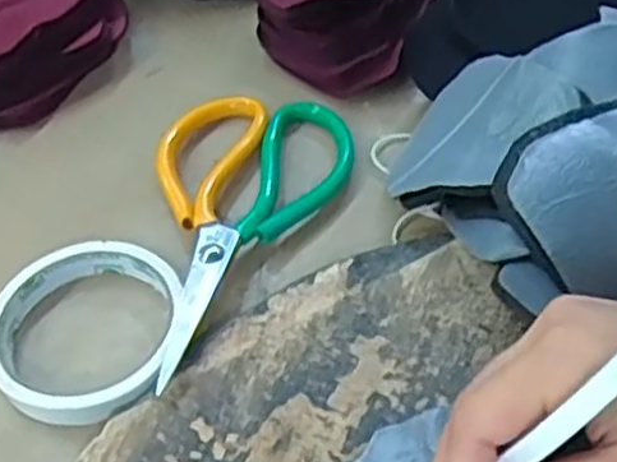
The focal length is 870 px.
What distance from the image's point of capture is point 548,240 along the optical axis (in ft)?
1.172

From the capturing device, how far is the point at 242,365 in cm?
37.8

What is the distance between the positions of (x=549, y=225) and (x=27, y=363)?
23.7 centimetres

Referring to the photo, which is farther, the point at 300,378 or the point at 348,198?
the point at 348,198

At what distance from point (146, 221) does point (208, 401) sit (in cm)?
11.3

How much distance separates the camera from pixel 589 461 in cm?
26.3

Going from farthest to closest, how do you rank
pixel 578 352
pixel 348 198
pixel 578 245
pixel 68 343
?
1. pixel 348 198
2. pixel 68 343
3. pixel 578 245
4. pixel 578 352

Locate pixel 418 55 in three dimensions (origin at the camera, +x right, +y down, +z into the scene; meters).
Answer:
(0.060, -0.096, 0.477)

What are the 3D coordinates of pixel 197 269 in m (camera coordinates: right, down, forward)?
(-0.051, 0.018, 0.408)

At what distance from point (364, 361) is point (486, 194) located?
0.095 m

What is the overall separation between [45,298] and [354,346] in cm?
15.0

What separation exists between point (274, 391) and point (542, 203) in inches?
5.43

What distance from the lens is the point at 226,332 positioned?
39.0 centimetres

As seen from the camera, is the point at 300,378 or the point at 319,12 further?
the point at 319,12

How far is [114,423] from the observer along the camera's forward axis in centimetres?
36.6

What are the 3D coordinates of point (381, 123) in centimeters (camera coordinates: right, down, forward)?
(4.1, -6.0, 48.6)

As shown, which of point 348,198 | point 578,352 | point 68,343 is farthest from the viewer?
point 348,198

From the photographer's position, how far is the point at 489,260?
0.395 m

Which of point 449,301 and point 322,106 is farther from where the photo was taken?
point 322,106

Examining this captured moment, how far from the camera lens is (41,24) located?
49.1 centimetres

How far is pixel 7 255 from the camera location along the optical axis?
1.462 feet

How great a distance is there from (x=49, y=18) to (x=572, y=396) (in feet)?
1.199

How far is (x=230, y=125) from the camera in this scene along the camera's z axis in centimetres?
48.1
